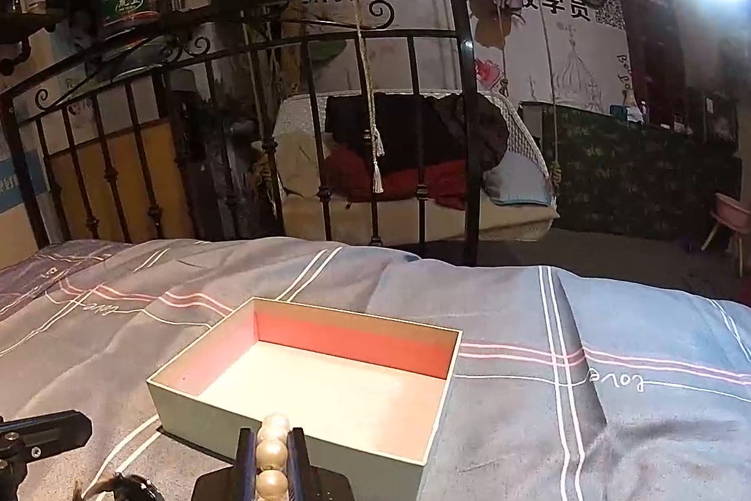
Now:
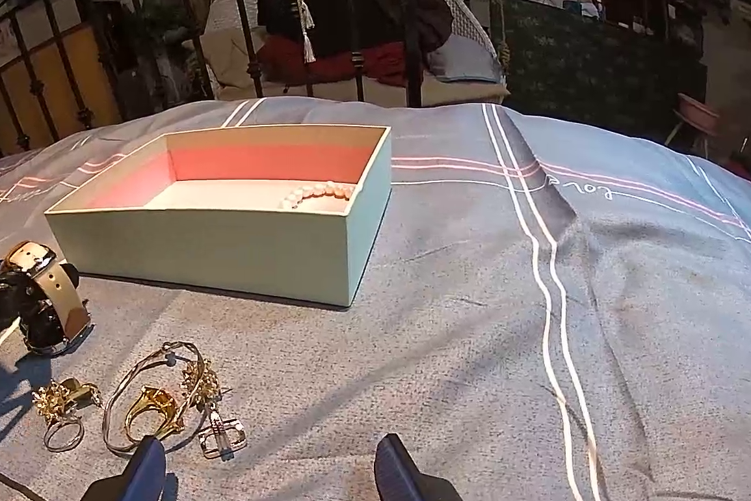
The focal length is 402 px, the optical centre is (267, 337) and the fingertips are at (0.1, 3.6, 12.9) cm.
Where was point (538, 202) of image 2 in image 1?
[577, 400]
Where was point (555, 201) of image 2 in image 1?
[592, 401]
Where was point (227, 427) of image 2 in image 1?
out of view
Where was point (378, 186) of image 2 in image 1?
[446, 401]
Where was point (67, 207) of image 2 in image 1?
[166, 382]
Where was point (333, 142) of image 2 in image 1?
[409, 337]
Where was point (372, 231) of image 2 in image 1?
[436, 438]
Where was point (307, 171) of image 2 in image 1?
[381, 356]
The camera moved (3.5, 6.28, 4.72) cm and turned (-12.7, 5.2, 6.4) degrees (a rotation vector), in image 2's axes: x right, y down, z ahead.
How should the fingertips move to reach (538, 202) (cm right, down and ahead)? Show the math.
Same point in image 1: (577, 400)
Lens distortion: too large to triangulate
Estimated depth: about 23.0 cm
Right of the camera: about 19.6 cm
Down from the camera: about -9.8 cm
Offset = (right, down, depth) - fingertips = (19.6, -9.8, 23.0) - (0.1, 3.6, 12.9) = (19.5, -13.4, 10.1) cm
Between the fingers? no
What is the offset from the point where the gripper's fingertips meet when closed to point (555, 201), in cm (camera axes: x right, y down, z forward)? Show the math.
Same point in image 1: (592, 401)
Lens distortion: too large to triangulate
Estimated depth: about 21.7 cm
Right of the camera: about 20.3 cm
Down from the camera: about -9.6 cm
Offset = (right, down, depth) - fingertips = (20.3, -9.6, 21.7) - (0.1, 3.6, 12.9) = (20.2, -13.2, 8.8) cm
Between the fingers? no
